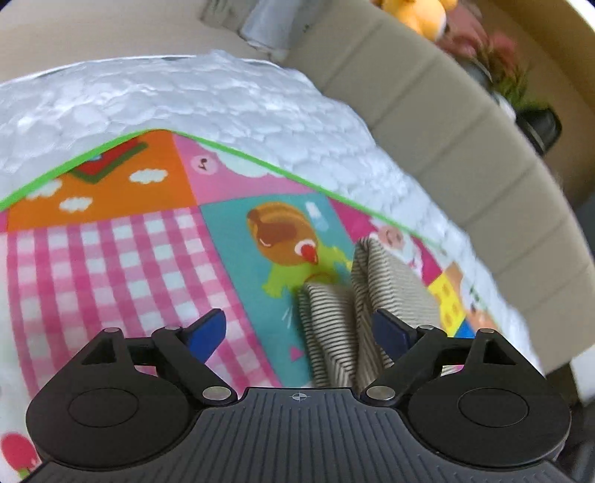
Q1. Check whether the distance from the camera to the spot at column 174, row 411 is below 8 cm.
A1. yes

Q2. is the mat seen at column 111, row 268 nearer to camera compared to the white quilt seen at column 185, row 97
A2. yes

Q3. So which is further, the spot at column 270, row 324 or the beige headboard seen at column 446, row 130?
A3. the beige headboard seen at column 446, row 130

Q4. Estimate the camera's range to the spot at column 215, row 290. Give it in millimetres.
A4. 225 mm

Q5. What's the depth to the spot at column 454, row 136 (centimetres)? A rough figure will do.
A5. 59 cm

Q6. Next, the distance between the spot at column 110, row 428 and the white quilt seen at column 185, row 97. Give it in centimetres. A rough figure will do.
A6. 44 cm

